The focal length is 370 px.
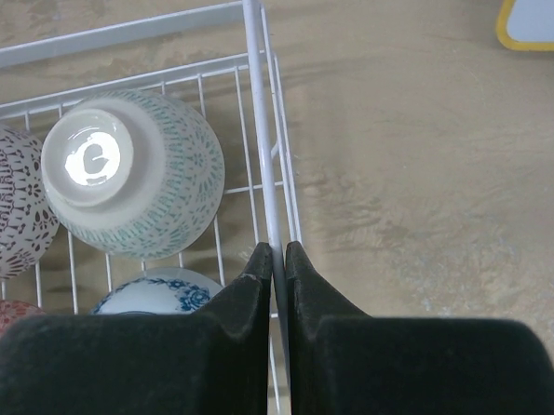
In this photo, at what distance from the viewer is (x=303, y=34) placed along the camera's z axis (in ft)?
0.969

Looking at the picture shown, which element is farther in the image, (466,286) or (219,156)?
(466,286)

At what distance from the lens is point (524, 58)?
10.70 inches

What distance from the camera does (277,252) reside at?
0.133 meters

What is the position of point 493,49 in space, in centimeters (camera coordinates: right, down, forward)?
(16.6, -12.1, 27.5)

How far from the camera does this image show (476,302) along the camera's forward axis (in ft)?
0.857

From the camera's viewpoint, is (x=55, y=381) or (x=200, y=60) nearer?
(x=55, y=381)

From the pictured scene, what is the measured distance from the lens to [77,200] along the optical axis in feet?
0.614

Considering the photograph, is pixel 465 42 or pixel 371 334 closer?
pixel 371 334

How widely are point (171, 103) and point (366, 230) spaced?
0.533 feet

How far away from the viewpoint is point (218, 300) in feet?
0.291

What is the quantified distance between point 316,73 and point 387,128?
0.072 m

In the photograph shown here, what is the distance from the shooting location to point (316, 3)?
0.296 metres

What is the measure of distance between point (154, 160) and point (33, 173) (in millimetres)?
95

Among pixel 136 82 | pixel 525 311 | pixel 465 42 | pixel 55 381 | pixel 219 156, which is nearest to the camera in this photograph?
pixel 55 381

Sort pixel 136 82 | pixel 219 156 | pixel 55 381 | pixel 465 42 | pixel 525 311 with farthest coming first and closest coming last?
pixel 136 82
pixel 465 42
pixel 525 311
pixel 219 156
pixel 55 381

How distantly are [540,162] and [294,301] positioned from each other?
0.265 meters

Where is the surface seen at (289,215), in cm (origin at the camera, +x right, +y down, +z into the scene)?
(0.9, 0.6, 27.3)

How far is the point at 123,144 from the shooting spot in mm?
186

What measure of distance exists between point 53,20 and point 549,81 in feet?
1.351

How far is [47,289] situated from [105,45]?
0.214 m

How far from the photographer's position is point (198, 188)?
211 mm

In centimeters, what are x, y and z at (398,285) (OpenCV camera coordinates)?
(9.0, 5.8, 26.9)
